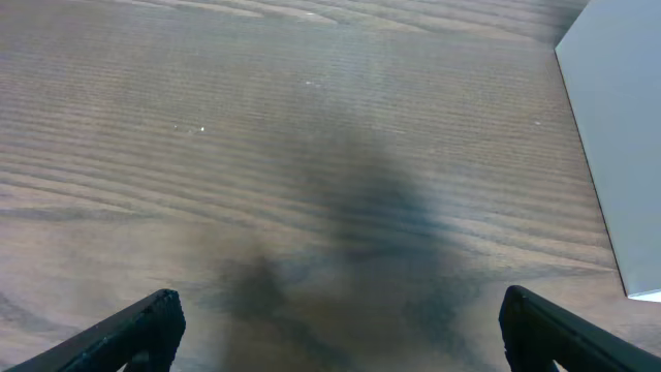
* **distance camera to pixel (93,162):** 21 cm
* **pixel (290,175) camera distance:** 21 cm
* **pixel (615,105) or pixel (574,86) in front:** Pixel (615,105)
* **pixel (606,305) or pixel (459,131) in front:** Pixel (606,305)
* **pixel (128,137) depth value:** 22 cm
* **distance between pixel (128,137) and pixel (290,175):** 11 cm
